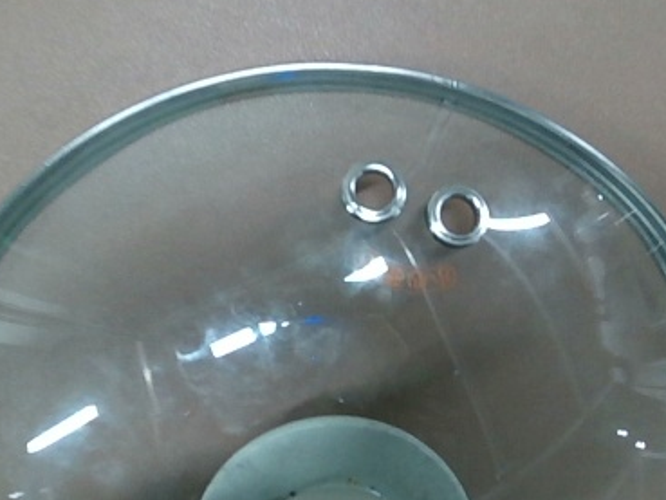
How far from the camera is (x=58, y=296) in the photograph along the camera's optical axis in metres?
0.193

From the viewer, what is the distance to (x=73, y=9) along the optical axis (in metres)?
0.185

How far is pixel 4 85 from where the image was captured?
0.187m

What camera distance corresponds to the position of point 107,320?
0.635 ft

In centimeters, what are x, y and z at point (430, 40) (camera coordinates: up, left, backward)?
(5.5, -2.6, -18.9)

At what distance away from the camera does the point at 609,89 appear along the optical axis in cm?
19.1

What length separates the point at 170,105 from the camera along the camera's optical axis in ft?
0.616

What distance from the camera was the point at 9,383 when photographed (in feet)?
0.640

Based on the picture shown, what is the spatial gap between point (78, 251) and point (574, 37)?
145 millimetres

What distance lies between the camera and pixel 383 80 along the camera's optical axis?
0.188 meters

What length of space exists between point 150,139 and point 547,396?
0.132 meters

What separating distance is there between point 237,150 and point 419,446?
9.0 cm

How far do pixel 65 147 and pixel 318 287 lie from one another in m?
0.077

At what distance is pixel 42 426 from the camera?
196 millimetres

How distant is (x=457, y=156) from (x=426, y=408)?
72 millimetres

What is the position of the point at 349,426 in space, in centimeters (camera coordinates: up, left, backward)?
(-4.3, -0.4, -16.6)

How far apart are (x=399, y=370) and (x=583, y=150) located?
0.257 feet

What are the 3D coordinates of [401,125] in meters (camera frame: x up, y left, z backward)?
(0.033, -0.018, -0.190)
